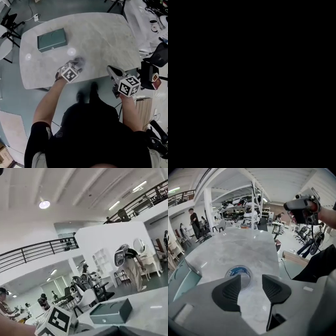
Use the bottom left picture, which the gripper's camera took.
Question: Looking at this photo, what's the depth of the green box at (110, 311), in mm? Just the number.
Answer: 467

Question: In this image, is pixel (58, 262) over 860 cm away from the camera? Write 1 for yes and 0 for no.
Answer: 0

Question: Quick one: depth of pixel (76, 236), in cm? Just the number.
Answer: 653.5

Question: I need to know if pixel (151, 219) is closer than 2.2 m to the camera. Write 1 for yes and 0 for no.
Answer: 0

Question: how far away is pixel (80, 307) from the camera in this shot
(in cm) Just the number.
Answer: 178.8

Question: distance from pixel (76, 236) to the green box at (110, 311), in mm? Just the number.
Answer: 6248

